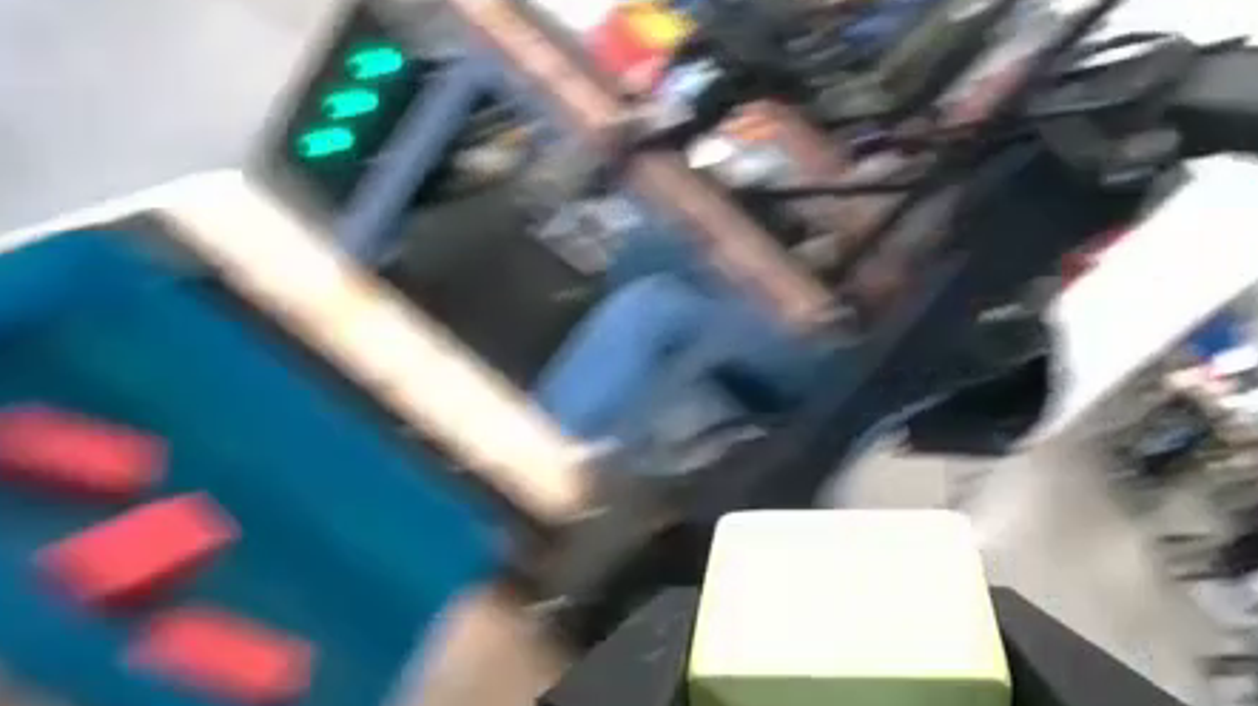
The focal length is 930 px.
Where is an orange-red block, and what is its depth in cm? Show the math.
Pixel: (203, 650)
Edges: (147, 626), (306, 688)
Apparent size = √((306 − 147)² + (688 − 626)²) = 171 px
Actual size ≈ 7.2 cm
Depth = focal length × actual size ÷ apparent size = 930 × 7.2 ÷ 171 = 39.2 cm
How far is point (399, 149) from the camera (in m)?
1.489
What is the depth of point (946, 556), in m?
0.104
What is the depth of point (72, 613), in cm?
32.5
